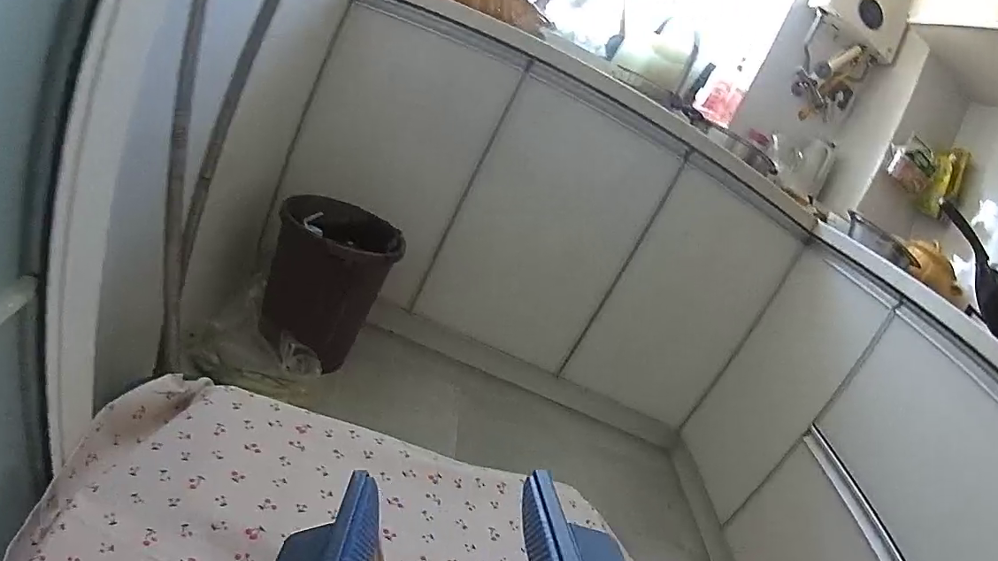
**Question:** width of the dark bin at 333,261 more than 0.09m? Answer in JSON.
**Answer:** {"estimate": true}

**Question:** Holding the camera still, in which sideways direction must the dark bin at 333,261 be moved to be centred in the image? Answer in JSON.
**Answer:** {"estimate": "right"}

